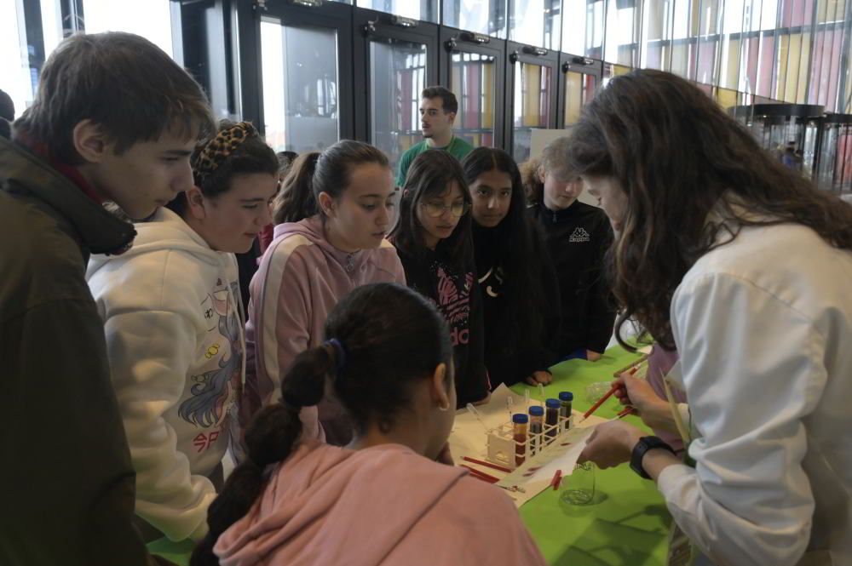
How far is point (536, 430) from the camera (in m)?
1.396
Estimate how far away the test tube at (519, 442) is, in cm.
134.6
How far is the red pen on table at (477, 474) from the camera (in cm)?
130.1
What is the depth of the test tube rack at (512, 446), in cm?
136.8
